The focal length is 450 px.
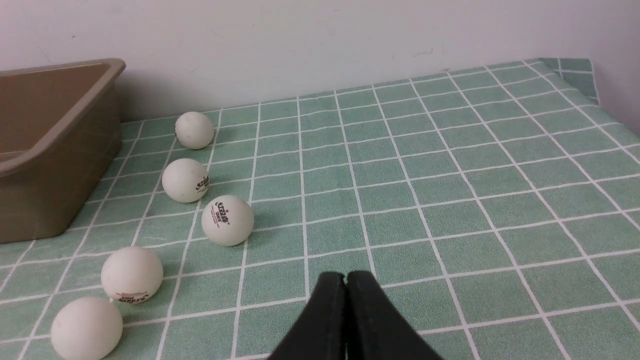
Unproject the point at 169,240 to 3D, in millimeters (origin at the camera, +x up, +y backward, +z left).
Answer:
(-43, -380, 134)

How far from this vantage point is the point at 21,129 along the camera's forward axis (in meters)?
0.529

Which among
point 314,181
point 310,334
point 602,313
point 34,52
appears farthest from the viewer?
point 34,52

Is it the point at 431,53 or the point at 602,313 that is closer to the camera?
the point at 602,313

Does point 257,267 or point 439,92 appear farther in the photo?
point 439,92

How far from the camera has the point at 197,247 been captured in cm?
36.8

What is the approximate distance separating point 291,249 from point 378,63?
0.312 m

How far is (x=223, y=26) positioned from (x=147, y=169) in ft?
0.608

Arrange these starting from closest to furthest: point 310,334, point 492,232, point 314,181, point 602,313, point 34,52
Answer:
1. point 310,334
2. point 602,313
3. point 492,232
4. point 314,181
5. point 34,52

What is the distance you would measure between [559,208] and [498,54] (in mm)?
294

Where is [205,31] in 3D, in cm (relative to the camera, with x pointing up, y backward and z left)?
(18.1, -52.6, 14.4)

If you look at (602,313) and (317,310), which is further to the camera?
(602,313)

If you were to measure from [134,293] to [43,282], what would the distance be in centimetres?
10.5

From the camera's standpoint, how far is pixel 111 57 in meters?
0.533

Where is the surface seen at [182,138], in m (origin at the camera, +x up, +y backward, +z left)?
(0.054, -0.494, 0.160)

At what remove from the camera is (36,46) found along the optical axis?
0.518 metres

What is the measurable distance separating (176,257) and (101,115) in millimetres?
189

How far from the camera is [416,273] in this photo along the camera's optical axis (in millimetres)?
313

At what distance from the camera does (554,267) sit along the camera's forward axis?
0.301 meters

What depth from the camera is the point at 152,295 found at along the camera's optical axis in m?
0.321

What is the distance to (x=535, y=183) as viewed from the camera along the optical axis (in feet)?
1.236

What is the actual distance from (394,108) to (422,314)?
29.4 centimetres

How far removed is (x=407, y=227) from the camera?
1.159ft
